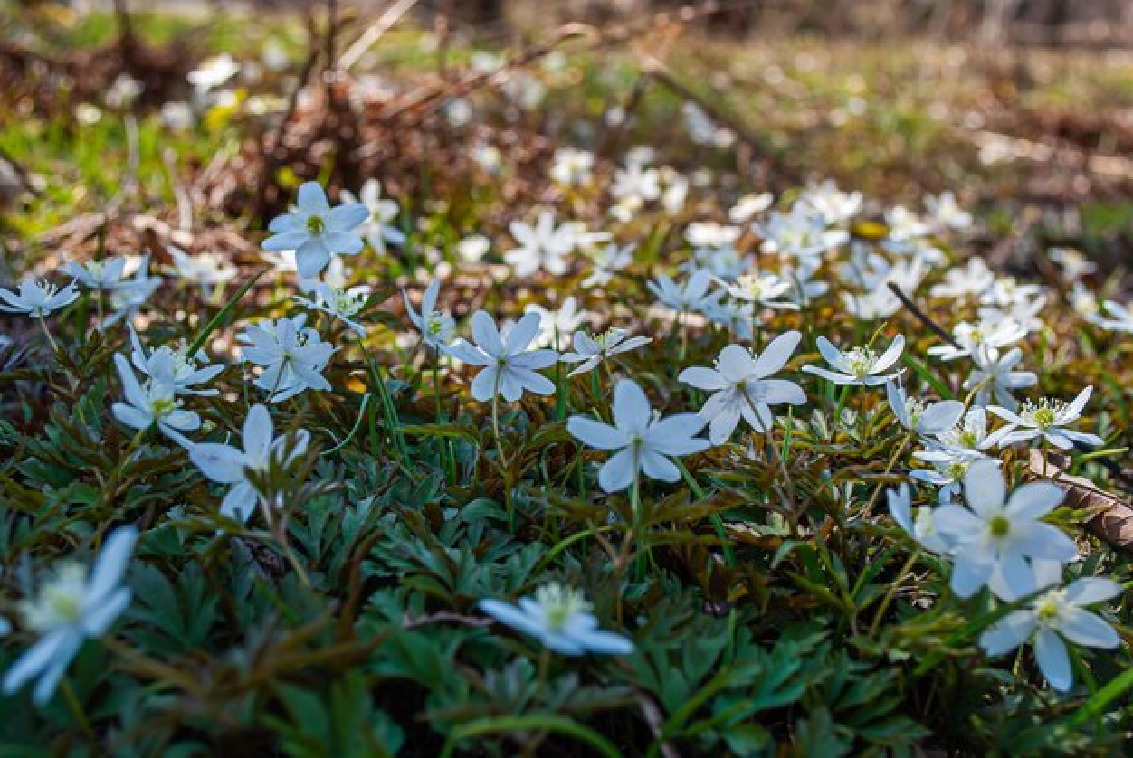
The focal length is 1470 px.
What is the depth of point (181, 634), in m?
0.444
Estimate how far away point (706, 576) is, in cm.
48.3
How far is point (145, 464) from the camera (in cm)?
50.0
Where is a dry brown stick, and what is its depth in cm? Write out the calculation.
Pixel: (922, 315)
Endpoints: (889, 284), (958, 346)
Span in pixels = √((958 - 889)² + (346 - 284)²) = 93 px
Real span ≈ 4.0 cm
Depth = focal length · real span / span in pixels = 1470 · 4.0 / 93 = 63.2 cm
